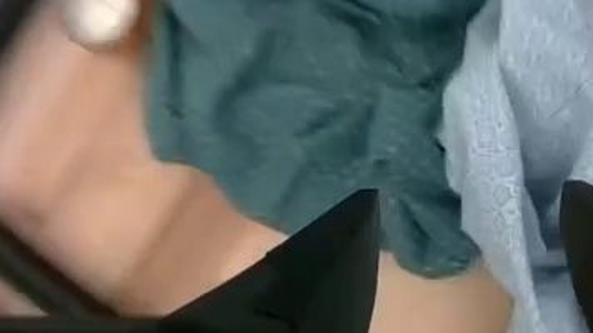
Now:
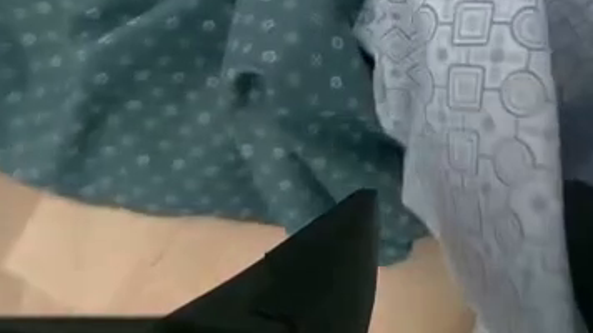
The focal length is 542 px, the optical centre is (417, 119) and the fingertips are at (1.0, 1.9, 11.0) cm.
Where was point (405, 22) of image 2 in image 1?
[458, 134]
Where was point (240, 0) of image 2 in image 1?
[376, 119]
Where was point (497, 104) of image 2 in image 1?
[496, 171]
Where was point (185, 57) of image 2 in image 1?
[345, 150]
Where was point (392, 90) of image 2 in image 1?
[453, 166]
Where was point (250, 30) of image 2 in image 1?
[381, 135]
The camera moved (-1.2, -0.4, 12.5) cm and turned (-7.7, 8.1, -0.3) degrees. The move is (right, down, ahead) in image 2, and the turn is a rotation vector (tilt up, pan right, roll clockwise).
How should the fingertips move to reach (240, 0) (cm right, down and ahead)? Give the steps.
In image 1: (376, 119)
Lens distortion: small
Without the rotation = (376, 119) rotated by (7.7, -8.1, 0.3) degrees = (297, 44)
Parallax in x = 297 - 240 = 57 px
Pixels from centre = 297 - 417 = -120 px
Depth = (focal length * move right - pixels from centre * move ahead) / parallax = (542 * (-1.2) - (-120) * 12.5) / 57 = (-650.4 - (-1500)) / 57 = 849.6 / 57 = 14.9 cm
Right of the camera = (x - centre x) * depth / focal length = (240 - 417) * 14.9 / 542 = -4.9 cm
Down from the camera = (y - centre y) * depth / focal length = (0 - 119) * 14.9 / 542 = -3.3 cm
Offset = (right, down, depth) - fingertips = (-4.9, -3.3, 14.9) - (1.0, 1.9, 11.0) = (-5.9, -5.2, 3.9) cm
Would the fingertips close on that exact spot? no
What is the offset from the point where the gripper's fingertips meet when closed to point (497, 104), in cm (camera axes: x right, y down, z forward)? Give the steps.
In image 1: (496, 171)
Lens distortion: small
Without the rotation = (496, 171) rotated by (7.7, -8.1, 0.3) degrees = (418, 98)
Parallax in x = 418 - 497 = -79 px
Pixels from centre = 418 - 417 = 1 px
Depth = (focal length * move right - pixels from centre * move ahead) / parallax = (542 * (-1.2) - 1 * 12.5) / (-79) = (-650.4 - 12.5) / (-79) = -662.9 / (-79) = 8.4 cm
Right of the camera = (x - centre x) * depth / focal length = (497 - 417) * 8.4 / 542 = 1.2 cm
Down from the camera = (y - centre y) * depth / focal length = (104 - 119) * 8.4 / 542 = -0.2 cm
Offset = (right, down, depth) - fingertips = (1.2, -0.2, 8.4) - (1.0, 1.9, 11.0) = (0.2, -2.1, -2.6) cm
Would the fingertips close on that exact spot? no
